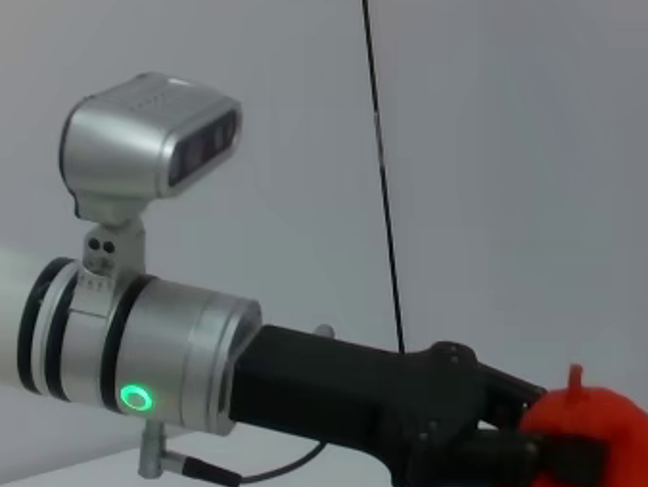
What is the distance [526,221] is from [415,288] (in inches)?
7.09

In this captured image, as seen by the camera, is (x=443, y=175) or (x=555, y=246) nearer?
(x=555, y=246)

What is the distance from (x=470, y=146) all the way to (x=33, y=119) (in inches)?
12.31

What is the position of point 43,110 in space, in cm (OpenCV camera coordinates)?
(-20.0, -9.5, 84.9)

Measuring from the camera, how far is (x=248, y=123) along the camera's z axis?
2.979ft

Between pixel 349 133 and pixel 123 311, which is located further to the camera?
pixel 349 133

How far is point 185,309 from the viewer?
441mm

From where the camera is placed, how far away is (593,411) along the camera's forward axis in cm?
42.7

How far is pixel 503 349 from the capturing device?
2.743 feet

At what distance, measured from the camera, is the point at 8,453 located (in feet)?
2.87

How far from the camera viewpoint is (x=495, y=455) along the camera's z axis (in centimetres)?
41.6

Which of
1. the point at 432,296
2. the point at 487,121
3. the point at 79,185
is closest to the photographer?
the point at 79,185

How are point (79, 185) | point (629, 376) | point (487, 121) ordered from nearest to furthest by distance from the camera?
point (79, 185)
point (629, 376)
point (487, 121)

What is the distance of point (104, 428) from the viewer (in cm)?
89.9

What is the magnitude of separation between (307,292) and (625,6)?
387mm

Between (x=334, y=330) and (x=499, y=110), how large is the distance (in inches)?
10.40

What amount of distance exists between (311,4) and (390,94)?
0.303 ft

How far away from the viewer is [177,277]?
2.968 ft

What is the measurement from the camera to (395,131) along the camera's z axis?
0.92m

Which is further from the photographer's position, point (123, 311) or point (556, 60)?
point (556, 60)

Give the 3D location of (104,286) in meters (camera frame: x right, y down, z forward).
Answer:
(-0.082, 0.016, 0.439)

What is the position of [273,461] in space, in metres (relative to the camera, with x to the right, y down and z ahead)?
(-0.037, 0.158, 0.841)

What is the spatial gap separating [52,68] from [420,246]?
30.8 cm
